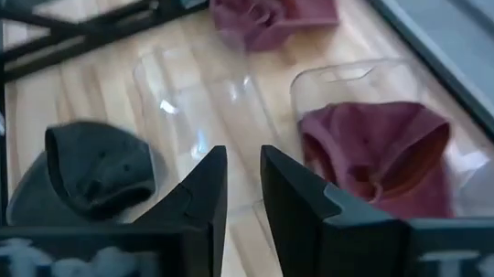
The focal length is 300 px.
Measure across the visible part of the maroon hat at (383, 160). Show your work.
Actual span ≈ 16.1 cm
Opposite edges: (305, 162), (443, 159)
Span in the image = √((443 − 305)² + (162 − 159)²) = 138 px
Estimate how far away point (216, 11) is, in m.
0.570
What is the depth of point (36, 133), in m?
0.538
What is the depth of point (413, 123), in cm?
36.5
